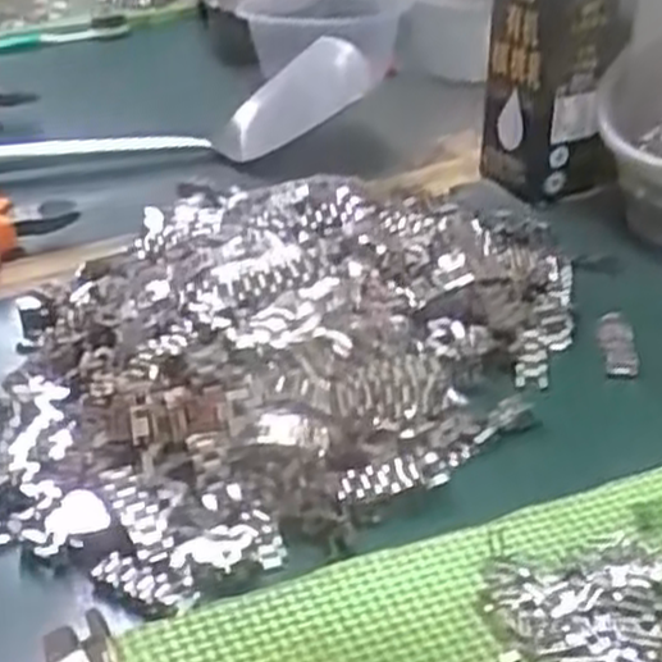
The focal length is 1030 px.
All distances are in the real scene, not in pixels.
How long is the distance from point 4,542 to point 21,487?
0.02 metres

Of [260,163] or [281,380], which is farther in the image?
[260,163]

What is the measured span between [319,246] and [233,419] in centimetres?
12.5

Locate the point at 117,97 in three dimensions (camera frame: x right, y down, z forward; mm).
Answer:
(-193, -210, 932)

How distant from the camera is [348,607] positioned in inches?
12.34

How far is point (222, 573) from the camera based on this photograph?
330mm

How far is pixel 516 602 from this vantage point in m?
0.31

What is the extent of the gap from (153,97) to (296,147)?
0.40m

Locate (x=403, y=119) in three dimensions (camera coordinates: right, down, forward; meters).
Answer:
(0.046, -0.136, 0.689)

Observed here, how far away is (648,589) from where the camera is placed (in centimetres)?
31.7

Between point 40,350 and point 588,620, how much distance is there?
25.4cm

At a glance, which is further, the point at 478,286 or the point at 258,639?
the point at 478,286

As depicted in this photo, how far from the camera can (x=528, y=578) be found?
32.0cm

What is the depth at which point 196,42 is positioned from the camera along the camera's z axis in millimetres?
939

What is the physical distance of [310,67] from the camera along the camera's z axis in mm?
693

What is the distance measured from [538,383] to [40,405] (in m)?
0.21

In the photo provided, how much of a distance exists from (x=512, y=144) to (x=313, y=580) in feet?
1.10

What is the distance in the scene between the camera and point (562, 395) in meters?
0.43

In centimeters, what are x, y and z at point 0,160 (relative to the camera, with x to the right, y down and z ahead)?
(-20.7, -10.7, 63.7)

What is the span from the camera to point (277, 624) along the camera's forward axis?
0.31 m

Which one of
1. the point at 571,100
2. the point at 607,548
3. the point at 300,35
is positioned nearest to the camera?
the point at 607,548

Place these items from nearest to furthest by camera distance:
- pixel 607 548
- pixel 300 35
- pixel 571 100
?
pixel 607 548
pixel 571 100
pixel 300 35
